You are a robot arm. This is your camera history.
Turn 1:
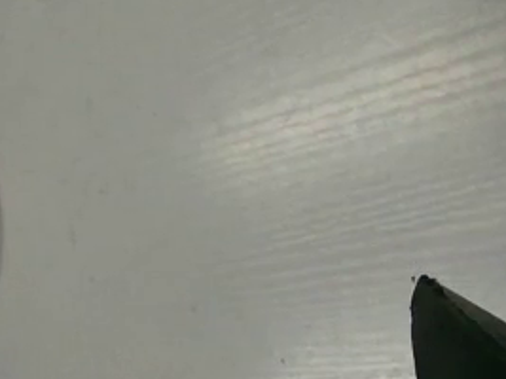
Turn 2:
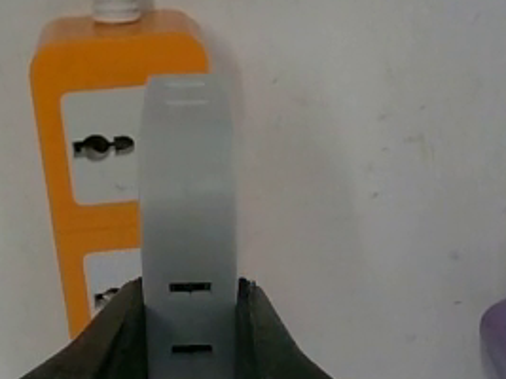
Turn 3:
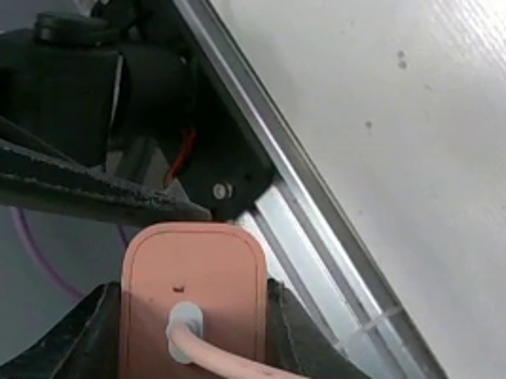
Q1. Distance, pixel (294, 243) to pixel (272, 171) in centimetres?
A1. about 4.7 cm

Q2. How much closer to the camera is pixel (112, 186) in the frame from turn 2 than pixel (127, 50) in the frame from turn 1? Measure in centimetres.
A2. 9.3 cm

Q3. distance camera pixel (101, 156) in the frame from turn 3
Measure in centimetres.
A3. about 42.8 cm

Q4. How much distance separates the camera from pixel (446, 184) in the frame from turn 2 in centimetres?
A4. about 26.5 cm

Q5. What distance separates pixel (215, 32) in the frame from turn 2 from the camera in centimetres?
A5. about 23.2 cm

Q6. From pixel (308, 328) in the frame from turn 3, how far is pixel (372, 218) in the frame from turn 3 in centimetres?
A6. about 31.5 cm

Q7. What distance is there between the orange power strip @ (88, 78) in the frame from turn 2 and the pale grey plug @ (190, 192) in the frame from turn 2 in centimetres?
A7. about 9.3 cm

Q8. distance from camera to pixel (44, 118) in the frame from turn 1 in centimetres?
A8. about 34.3 cm

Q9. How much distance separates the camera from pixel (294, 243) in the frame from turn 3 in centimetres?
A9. about 47.0 cm

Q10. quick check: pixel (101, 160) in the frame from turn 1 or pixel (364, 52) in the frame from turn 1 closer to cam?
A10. pixel (364, 52) in the frame from turn 1

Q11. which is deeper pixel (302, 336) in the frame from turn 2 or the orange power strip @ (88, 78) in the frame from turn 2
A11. pixel (302, 336) in the frame from turn 2

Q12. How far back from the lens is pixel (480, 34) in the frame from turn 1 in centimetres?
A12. about 22.5 cm

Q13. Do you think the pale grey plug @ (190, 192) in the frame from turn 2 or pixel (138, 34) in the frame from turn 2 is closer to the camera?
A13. the pale grey plug @ (190, 192) in the frame from turn 2

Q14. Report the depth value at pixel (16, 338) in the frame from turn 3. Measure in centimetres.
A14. about 70.9 cm

